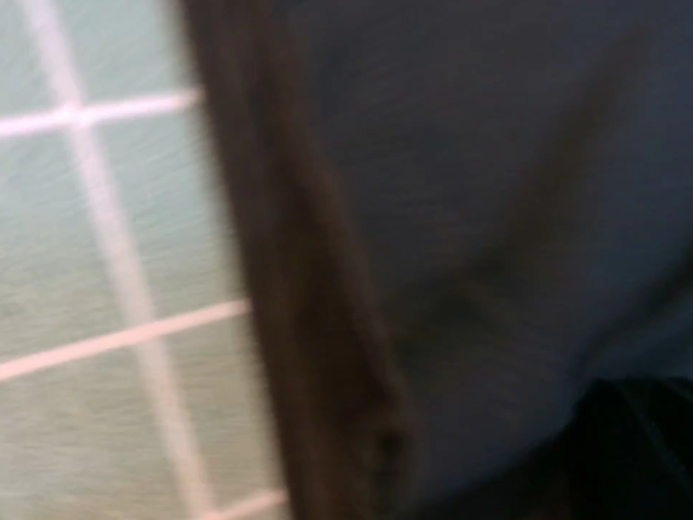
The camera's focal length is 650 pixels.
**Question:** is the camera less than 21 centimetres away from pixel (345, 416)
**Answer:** yep

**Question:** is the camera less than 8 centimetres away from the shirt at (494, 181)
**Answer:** nope

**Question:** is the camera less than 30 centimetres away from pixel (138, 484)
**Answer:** yep

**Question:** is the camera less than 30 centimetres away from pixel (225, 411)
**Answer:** yep

